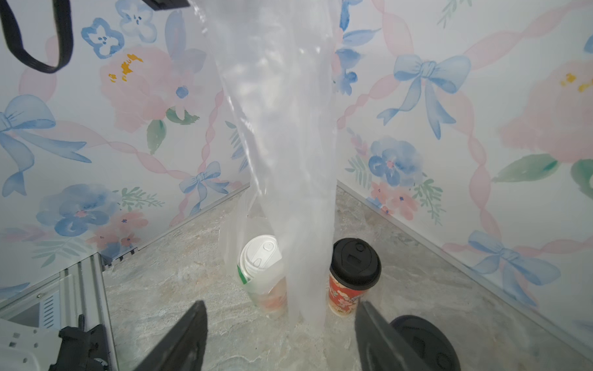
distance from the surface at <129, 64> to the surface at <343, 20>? approximately 51.3 cm
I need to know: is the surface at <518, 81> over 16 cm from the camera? yes
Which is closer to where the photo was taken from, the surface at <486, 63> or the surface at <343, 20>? the surface at <486, 63>
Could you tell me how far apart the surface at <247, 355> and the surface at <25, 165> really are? approximately 57.5 cm
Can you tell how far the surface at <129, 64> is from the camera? approximately 45.7 cm
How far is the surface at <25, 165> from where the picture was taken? approximately 41.6 cm
